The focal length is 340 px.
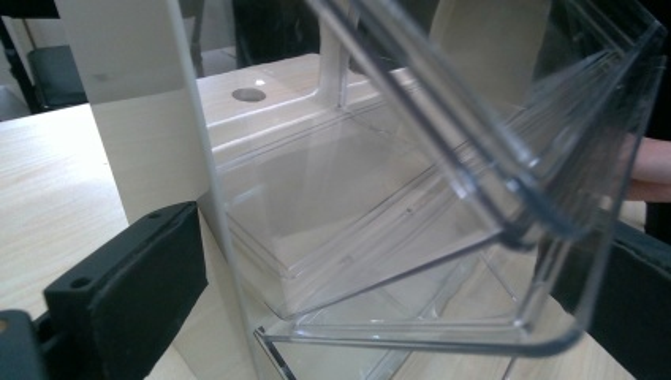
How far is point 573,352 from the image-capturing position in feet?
0.865

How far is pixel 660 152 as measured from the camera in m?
0.314

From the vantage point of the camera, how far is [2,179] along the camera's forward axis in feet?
1.007

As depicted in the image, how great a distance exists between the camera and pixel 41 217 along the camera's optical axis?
0.282 meters

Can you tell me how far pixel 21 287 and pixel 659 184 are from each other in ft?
1.788

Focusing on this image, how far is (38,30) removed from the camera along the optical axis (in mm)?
1163

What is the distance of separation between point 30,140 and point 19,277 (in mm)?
188

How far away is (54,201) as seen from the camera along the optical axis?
0.297 meters

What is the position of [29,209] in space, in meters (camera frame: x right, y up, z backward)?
(-0.257, -0.016, -0.286)

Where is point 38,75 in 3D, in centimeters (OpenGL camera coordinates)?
(-87.2, 33.8, -100.1)

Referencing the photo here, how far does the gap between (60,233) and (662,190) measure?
1.789ft

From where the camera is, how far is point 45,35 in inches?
46.20

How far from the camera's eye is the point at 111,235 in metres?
0.278

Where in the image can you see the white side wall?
(149, 143)

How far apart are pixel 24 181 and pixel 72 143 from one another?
6.5cm
